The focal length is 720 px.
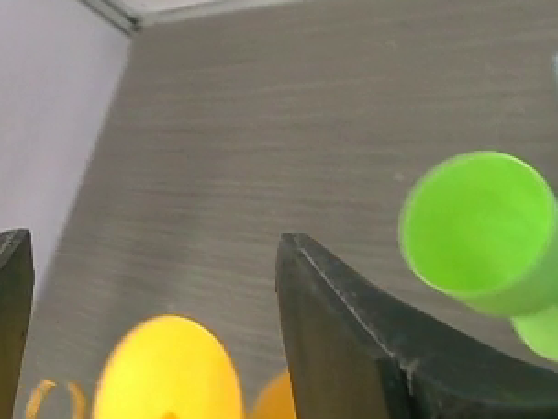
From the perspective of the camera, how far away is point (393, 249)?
0.636 m

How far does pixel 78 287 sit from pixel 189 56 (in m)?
0.323

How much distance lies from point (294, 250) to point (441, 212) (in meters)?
0.328

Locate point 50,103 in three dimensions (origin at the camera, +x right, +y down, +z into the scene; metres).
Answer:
(-0.316, -0.146, 0.960)

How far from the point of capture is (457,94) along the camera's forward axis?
2.154 feet

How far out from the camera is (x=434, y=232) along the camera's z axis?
451mm

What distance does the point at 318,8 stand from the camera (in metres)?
0.801

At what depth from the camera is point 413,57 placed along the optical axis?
2.297ft

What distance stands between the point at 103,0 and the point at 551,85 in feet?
2.079

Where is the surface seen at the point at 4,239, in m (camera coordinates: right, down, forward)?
(-0.053, 0.006, 0.133)

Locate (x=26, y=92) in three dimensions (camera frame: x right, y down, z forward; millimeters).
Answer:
(-340, -157, 930)

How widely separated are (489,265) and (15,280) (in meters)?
0.384

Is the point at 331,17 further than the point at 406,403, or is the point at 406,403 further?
the point at 331,17

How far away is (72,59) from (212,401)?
2.709ft

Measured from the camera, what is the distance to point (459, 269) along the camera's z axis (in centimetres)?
45.9

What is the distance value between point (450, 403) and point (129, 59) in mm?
977

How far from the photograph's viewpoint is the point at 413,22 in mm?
717

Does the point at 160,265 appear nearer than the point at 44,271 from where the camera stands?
Yes

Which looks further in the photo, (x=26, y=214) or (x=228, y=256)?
(x=26, y=214)

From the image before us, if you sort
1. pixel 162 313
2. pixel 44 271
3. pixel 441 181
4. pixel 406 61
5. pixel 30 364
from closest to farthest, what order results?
pixel 441 181 → pixel 406 61 → pixel 162 313 → pixel 30 364 → pixel 44 271

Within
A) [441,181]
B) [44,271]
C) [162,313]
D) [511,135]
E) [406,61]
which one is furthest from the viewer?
[44,271]

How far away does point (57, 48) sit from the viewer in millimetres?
962

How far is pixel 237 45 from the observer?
0.861 m
